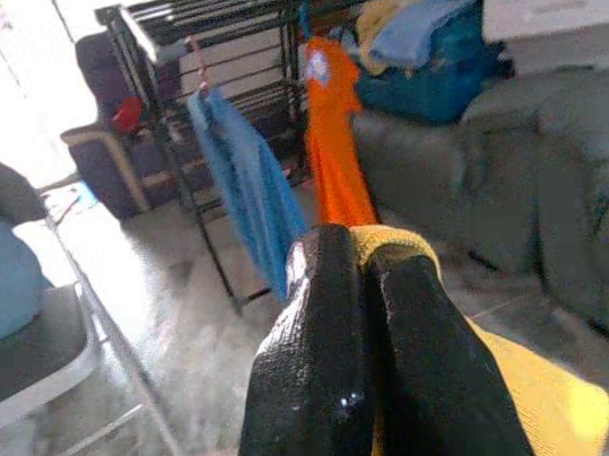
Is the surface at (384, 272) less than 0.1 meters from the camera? yes
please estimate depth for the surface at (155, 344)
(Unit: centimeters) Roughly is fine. approximately 126 centimeters
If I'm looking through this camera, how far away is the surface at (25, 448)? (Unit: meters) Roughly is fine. approximately 1.06 meters
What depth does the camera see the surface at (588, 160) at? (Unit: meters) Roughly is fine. approximately 0.80 meters
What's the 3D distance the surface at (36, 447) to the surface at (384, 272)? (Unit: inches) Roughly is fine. approximately 49 inches
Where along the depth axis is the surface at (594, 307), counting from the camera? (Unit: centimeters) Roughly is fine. approximately 91 centimeters
